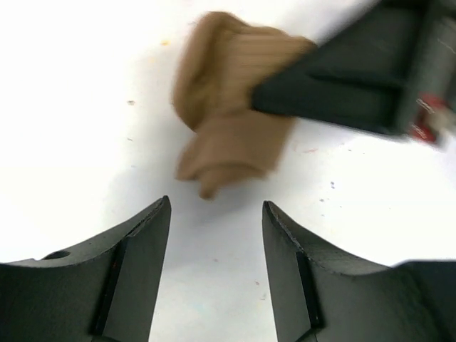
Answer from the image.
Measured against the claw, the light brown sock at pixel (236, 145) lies right.
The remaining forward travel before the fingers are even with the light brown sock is 0.031 meters.
